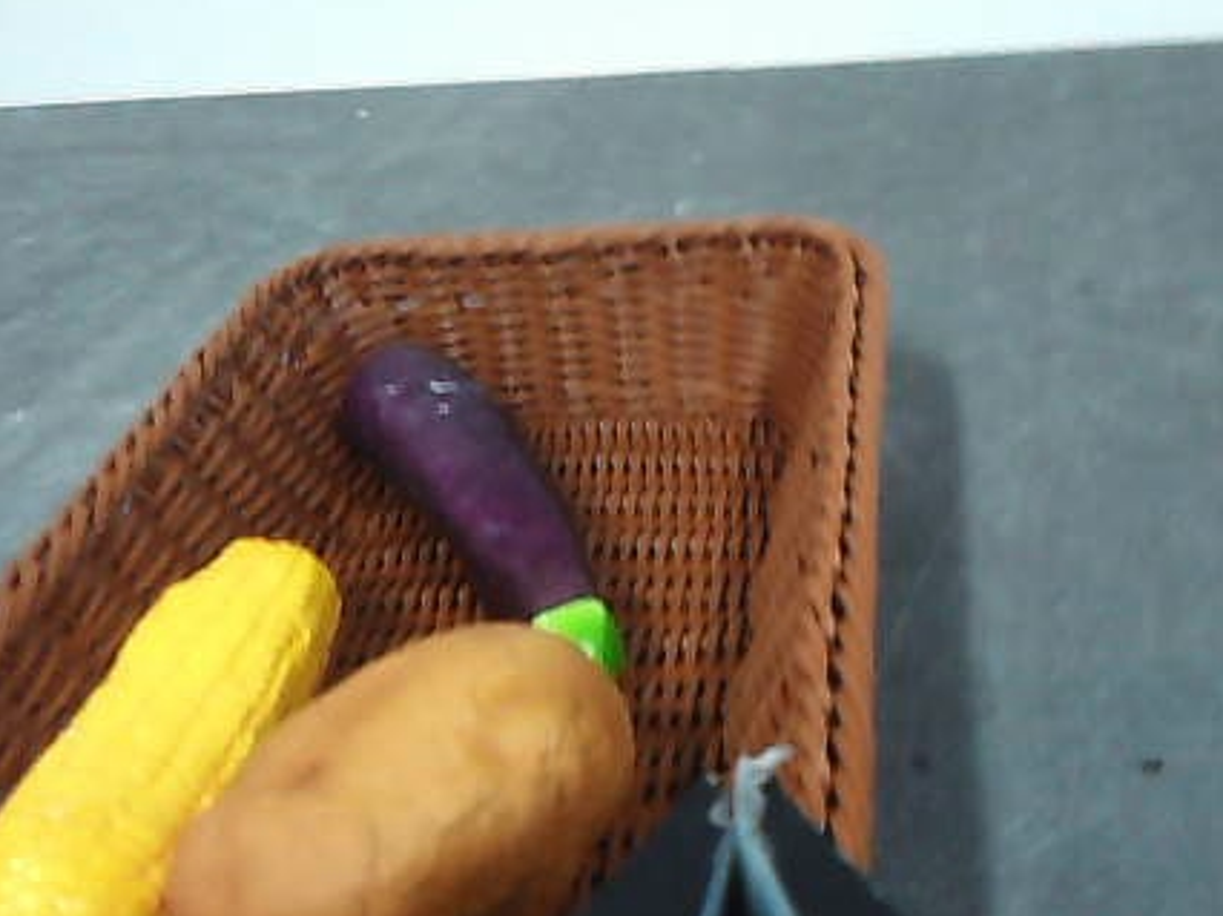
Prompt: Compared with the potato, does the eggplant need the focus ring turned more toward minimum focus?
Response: No.

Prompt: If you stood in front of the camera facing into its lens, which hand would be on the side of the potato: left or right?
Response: Right.

